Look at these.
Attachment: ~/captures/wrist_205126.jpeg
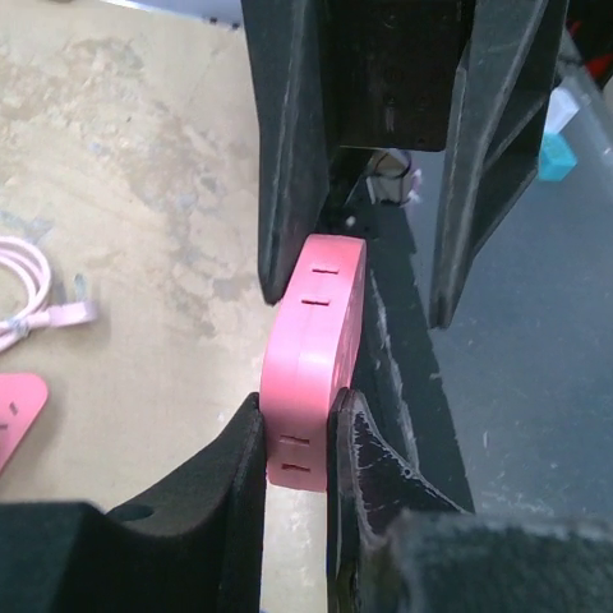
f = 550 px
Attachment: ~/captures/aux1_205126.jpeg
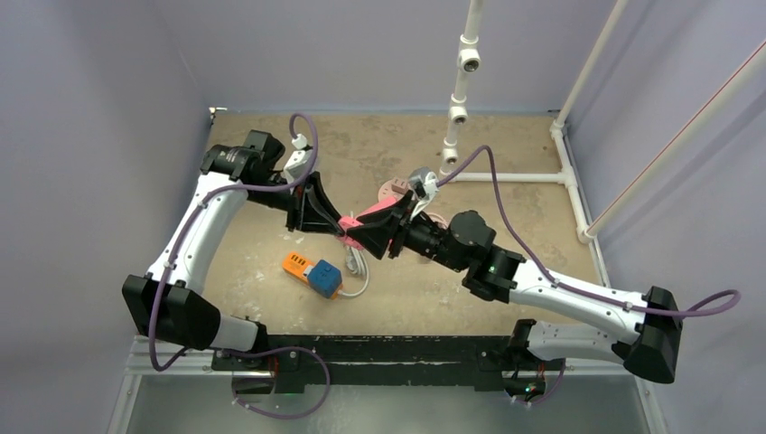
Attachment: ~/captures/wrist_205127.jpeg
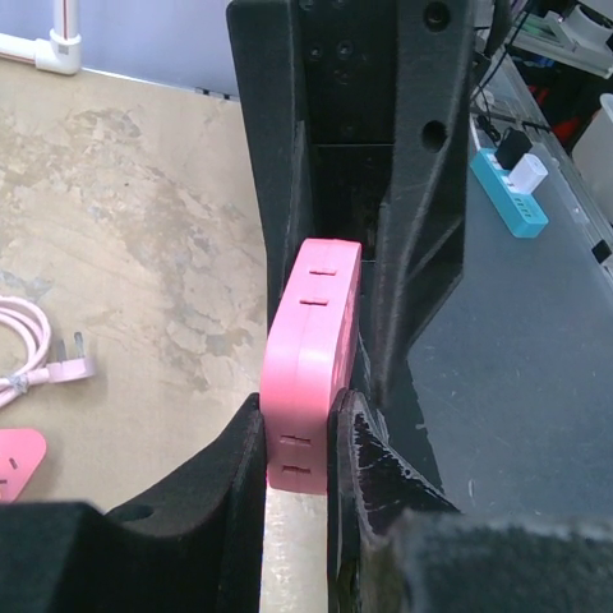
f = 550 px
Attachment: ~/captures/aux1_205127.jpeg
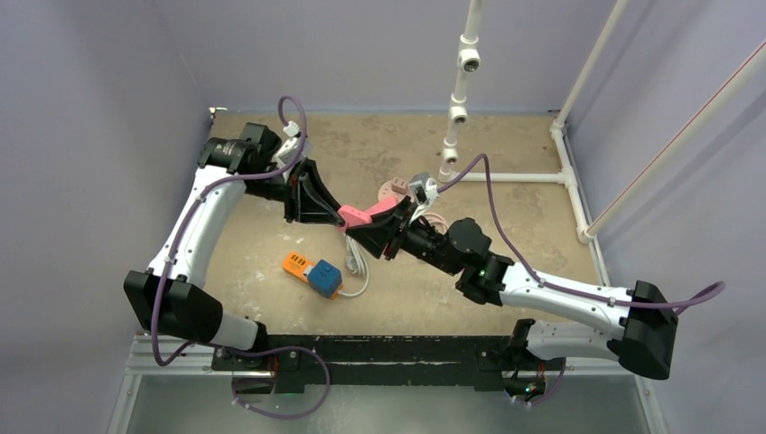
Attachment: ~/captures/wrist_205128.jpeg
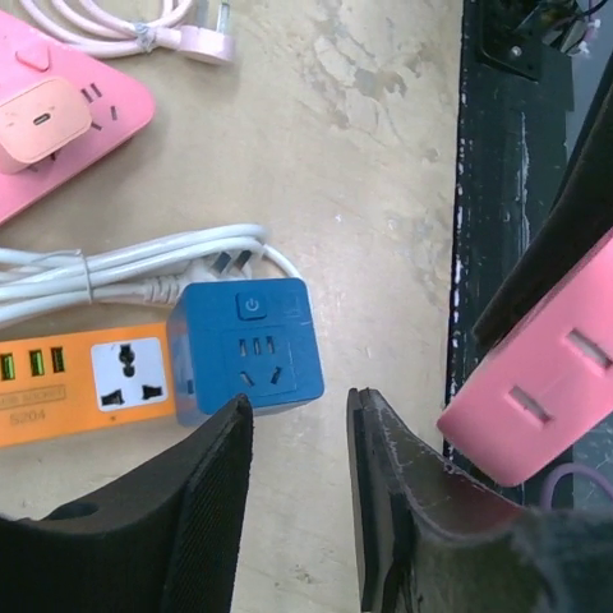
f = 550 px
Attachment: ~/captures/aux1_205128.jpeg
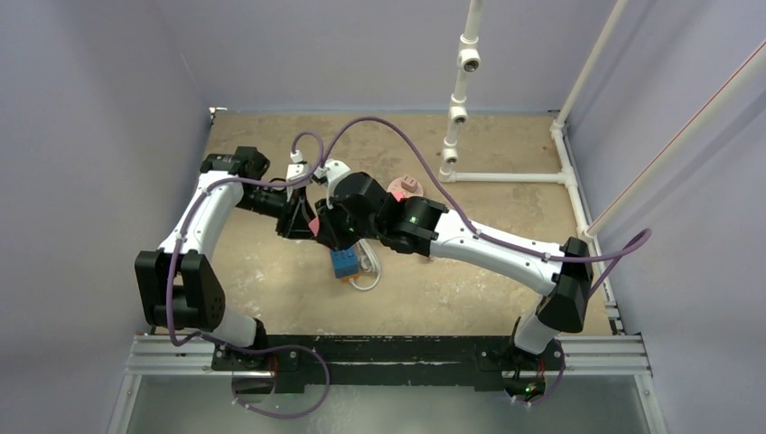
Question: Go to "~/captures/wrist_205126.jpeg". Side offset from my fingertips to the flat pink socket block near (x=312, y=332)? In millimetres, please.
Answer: Right: 2 millimetres

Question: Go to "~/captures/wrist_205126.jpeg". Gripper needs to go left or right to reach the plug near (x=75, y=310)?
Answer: Left

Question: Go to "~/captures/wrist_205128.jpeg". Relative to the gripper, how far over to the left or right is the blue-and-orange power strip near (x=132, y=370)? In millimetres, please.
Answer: Left: 97 millimetres

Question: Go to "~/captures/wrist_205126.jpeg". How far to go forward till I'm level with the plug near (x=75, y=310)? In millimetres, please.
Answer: ~193 millimetres

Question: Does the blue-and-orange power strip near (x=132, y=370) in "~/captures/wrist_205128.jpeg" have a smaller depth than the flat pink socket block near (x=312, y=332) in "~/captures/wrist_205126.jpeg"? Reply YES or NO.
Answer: NO

